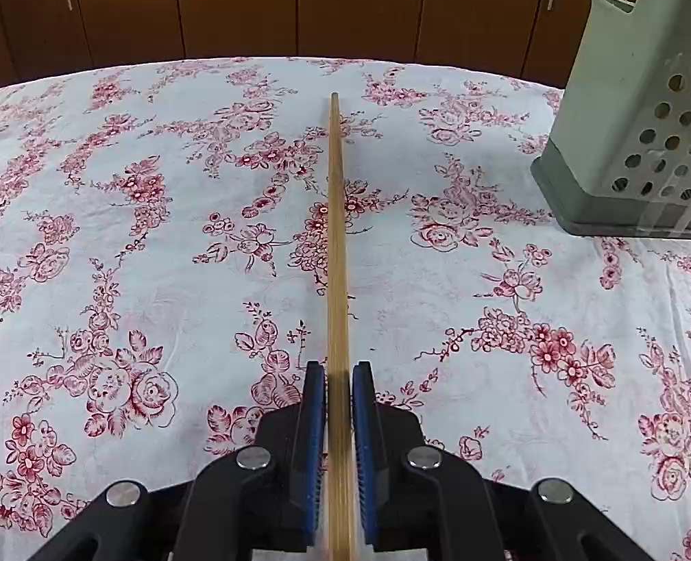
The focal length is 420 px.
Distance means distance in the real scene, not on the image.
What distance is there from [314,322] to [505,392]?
0.228 feet

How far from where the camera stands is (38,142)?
0.686 feet

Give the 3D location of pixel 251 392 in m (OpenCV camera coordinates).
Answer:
(-0.029, 0.035, 0.127)

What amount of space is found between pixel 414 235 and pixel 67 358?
0.472 ft

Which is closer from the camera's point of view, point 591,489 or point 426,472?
point 426,472

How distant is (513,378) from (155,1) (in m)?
1.429

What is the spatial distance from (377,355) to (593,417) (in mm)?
81

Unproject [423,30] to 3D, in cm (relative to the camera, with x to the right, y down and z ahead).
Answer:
(24.8, -77.5, 113.6)

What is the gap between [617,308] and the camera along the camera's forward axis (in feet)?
0.509

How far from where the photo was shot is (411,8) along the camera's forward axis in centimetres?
108.1

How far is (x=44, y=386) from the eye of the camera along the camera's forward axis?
0.389 ft

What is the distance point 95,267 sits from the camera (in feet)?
0.501

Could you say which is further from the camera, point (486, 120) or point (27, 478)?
point (486, 120)

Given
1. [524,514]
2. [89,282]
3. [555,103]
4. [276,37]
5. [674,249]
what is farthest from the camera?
[276,37]

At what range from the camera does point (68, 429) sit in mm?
111

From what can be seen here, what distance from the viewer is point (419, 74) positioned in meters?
0.264

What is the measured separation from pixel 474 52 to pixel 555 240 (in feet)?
4.199

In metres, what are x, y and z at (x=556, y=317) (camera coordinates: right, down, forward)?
(0.083, 0.015, 0.151)

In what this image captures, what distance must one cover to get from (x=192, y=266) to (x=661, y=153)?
208mm

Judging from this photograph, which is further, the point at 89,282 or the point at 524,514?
the point at 89,282

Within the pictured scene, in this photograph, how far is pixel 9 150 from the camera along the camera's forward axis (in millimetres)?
204

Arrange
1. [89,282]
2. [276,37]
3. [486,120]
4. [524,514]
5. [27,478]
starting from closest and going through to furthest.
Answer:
[524,514], [27,478], [89,282], [486,120], [276,37]

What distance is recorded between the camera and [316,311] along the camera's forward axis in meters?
0.147
